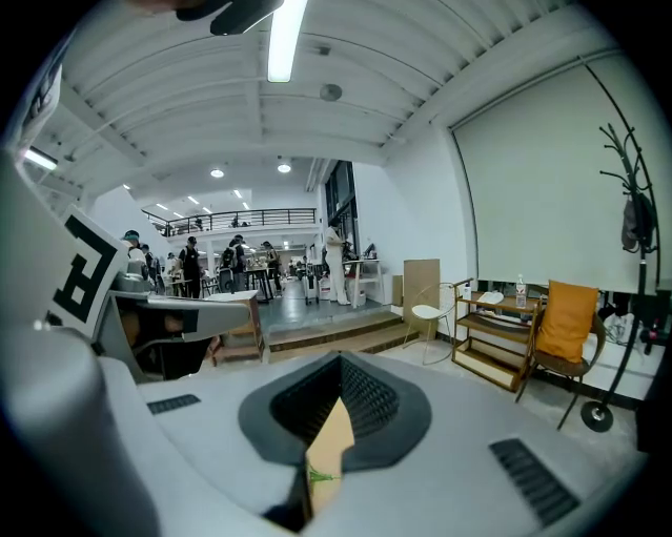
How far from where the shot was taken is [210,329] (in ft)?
0.39

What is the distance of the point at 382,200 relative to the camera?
259.7 cm

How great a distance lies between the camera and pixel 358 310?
91.03 inches

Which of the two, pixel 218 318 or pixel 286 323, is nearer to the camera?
pixel 218 318

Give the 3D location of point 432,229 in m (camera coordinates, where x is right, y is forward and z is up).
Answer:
(1.144, 1.686, 0.471)

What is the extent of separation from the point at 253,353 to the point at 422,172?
295.4 centimetres

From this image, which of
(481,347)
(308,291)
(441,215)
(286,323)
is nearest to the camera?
(481,347)

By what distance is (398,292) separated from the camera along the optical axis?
90.83 inches

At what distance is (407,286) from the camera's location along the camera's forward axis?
2113 millimetres

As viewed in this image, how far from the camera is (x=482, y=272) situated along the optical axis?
1.29 m

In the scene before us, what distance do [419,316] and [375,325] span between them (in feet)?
2.21

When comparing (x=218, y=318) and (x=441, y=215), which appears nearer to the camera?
(x=218, y=318)

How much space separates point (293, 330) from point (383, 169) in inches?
113.42

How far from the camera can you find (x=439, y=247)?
64.02 inches

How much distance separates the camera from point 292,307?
276.3 cm

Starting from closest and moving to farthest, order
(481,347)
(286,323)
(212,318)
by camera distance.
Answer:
1. (212,318)
2. (481,347)
3. (286,323)

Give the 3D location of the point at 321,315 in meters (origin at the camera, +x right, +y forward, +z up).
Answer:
(-0.210, 2.190, -0.672)

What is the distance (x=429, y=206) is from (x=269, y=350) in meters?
2.62

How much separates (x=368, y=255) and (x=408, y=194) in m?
1.11

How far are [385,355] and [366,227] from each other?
8.149 feet

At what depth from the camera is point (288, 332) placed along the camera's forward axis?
186.4cm

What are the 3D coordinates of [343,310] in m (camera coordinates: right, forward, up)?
(0.112, 2.362, -0.642)

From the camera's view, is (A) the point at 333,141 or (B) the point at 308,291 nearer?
(A) the point at 333,141
